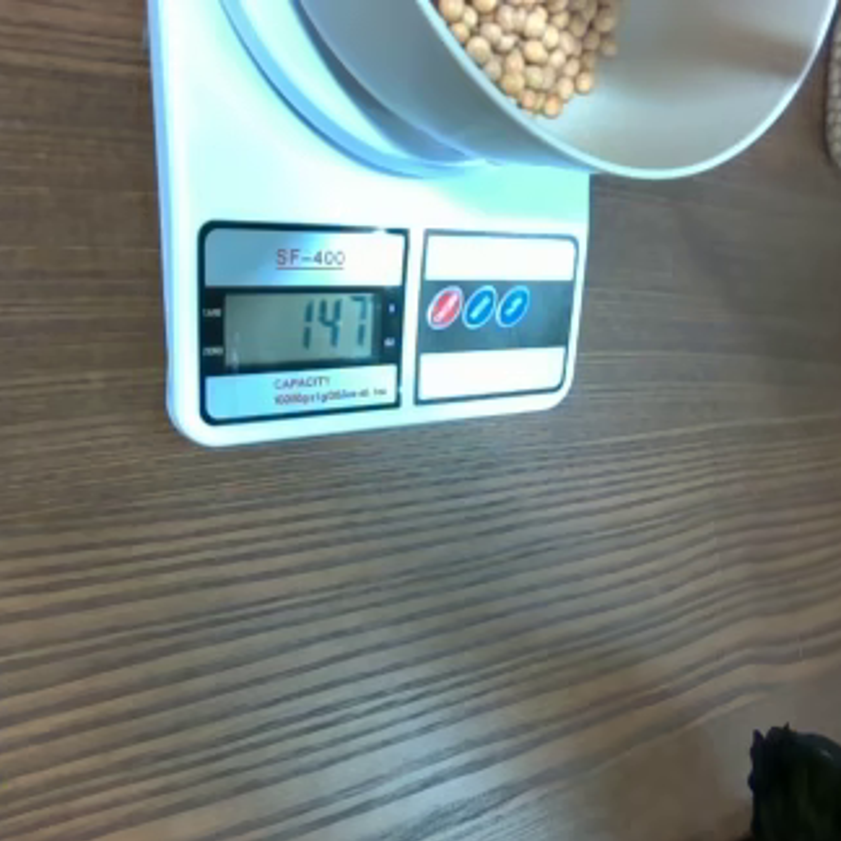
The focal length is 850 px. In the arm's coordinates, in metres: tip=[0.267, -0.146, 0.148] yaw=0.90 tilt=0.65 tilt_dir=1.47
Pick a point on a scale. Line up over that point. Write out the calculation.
Scale: pixel (372, 255)
Where the gripper would land: (64, 528)
Gap right in the image: about 0.087 m
Gap up in the image: about 0.078 m
Image right, in the arm's axes = (cos(yaw), sin(yaw)) = (cos(0.90), sin(0.90)) = (0.622, 0.783)
Image up, in the arm's axes = (-sin(yaw), cos(yaw)) = (-0.783, 0.622)
Move = gap right * image right + gap up * image up = 0.087 * (0.622, 0.783) + 0.078 * (-0.783, 0.622) = (-0.007, 0.117) m
Target = tip + move = (0.267, -0.146) + (-0.007, 0.117) = (0.260, -0.029) m
Distance to move = sqrt((-0.007)^2 + 0.117^2) = 0.117 m
Lined up to begin with (within 0.02 m)? 0.117 >= 0.02, so no
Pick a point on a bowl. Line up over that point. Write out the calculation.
Bowl: pixel (702, 79)
Where the gripper would land: (64, 528)
Gap right in the image: about 0.159 m
Gap up in the image: about 0.126 m
Image right, in the arm's axes = (cos(yaw), sin(yaw)) = (cos(0.90), sin(0.90)) = (0.622, 0.783)
Image up, in the arm's axes = (-sin(yaw), cos(yaw)) = (-0.783, 0.622)
Move = gap right * image right + gap up * image up = 0.159 * (0.622, 0.783) + 0.126 * (-0.783, 0.622) = (0.000, 0.203) m
Target = tip + move = (0.267, -0.146) + (0.000, 0.203) = (0.267, 0.057) m
Distance to move = sqrt(0.000^2 + 0.203^2) = 0.203 m
Lined up to begin with (within 0.02 m)? 0.203 >= 0.02, so no
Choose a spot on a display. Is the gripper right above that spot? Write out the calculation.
Display: pixel (286, 325)
Where the gripper would land: (64, 528)
Gap right in the image: about 0.059 m
Gap up in the image: about 0.057 m
Image right, in the arm's axes = (cos(yaw), sin(yaw)) = (cos(0.90), sin(0.90)) = (0.622, 0.783)
Image up, in the arm's axes = (-sin(yaw), cos(yaw)) = (-0.783, 0.622)
Move = gap right * image right + gap up * image up = 0.059 * (0.622, 0.783) + 0.057 * (-0.783, 0.622) = (-0.008, 0.082) m
Target = tip + move = (0.267, -0.146) + (-0.008, 0.082) = (0.259, -0.064) m
Distance to move = sqrt((-0.008)^2 + 0.082^2) = 0.082 m
Lined up (within 0.02 m)? 0.082 >= 0.02, so no
